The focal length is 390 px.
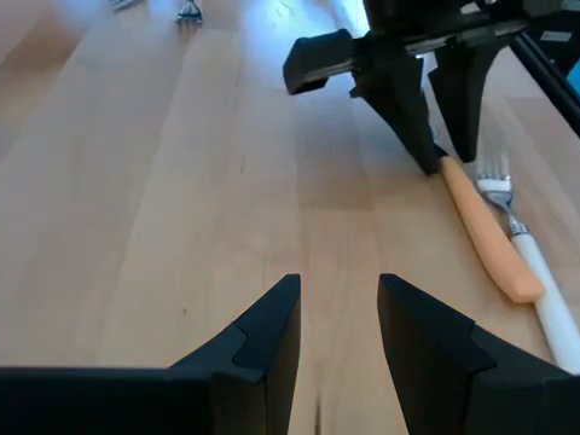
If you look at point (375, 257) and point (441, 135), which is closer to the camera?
point (375, 257)

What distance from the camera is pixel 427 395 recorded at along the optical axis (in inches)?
2.88

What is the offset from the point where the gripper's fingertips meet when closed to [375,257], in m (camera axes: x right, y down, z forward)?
(0.035, 0.003, 0.111)

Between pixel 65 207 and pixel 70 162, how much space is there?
1.52 inches

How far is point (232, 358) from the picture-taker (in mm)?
61

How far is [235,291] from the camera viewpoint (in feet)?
0.659

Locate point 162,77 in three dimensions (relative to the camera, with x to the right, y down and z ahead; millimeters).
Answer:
(-103, -113, 320)

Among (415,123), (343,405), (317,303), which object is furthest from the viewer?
(415,123)

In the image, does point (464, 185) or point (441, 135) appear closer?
point (464, 185)

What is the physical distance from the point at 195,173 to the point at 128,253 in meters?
0.068

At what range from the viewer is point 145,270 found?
0.675 ft

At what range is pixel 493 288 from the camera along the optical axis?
21.2 cm

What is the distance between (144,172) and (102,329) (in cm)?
10.5

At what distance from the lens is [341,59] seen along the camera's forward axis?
22.3 cm

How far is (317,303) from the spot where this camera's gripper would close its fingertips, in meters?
0.093

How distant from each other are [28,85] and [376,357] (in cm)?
31.6

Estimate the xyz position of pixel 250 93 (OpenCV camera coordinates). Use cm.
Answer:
(-3.1, -9.9, 31.5)

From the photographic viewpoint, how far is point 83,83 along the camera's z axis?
307 mm

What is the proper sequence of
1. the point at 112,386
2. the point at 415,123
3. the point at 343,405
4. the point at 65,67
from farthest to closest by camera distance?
1. the point at 65,67
2. the point at 415,123
3. the point at 343,405
4. the point at 112,386

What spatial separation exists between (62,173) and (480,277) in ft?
0.844

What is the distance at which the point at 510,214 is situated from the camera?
24.5 cm

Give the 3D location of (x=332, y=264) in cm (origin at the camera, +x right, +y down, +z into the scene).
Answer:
(2.4, 2.6, 21.5)

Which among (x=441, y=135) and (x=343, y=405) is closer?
(x=343, y=405)

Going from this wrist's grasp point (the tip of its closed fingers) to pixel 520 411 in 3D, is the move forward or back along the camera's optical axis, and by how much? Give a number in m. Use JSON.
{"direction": "back", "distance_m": 0.063}

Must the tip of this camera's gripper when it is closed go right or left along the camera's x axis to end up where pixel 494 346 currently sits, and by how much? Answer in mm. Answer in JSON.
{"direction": "right", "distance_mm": 21}

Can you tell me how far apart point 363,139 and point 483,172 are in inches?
3.47

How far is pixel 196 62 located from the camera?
338 mm
